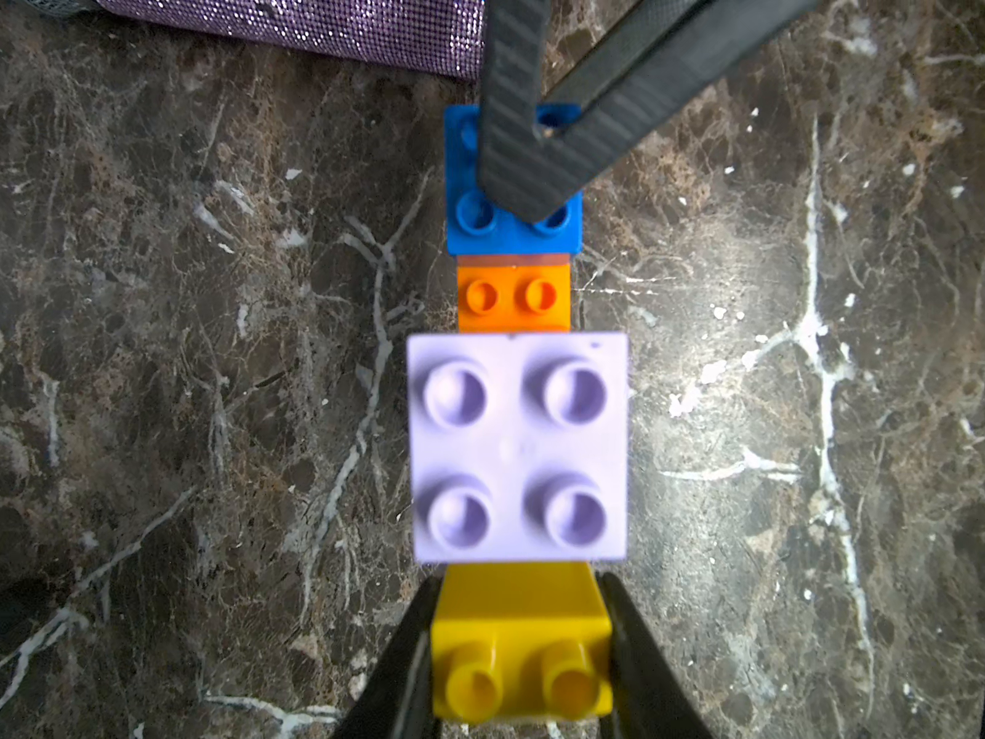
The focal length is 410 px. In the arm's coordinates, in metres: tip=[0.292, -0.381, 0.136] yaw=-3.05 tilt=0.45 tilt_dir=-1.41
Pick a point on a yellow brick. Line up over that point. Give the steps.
Yellow brick: pixel (519, 622)
Spot straight below the gripper: (511, 592)
Offset right in the picture ≈ 0.002 m
Offset up in the picture ≈ 0.010 m, after correcting for the viewing angle (in raw pixels, the point is below the landing spot)
Picture right, in the arm's axes = (cos(yaw), sin(yaw)) = (cos(-3.05), sin(-3.05)) = (-0.996, -0.091)
Picture up, in the arm's axes = (-sin(yaw), cos(yaw)) = (0.091, -0.996)
Move = offset right * picture right + offset up * picture up = 0.002 * (-0.996, -0.091) + 0.010 * (0.091, -0.996) = (-0.001, -0.010) m
New position = tip + move = (0.292, -0.381) + (-0.001, -0.010) = (0.291, -0.391) m
Distance to move = sqrt((-0.001)^2 + (-0.010)^2) = 0.010 m
Lined up to begin with (within 0.02 m)? 0.010 < 0.02, so yes
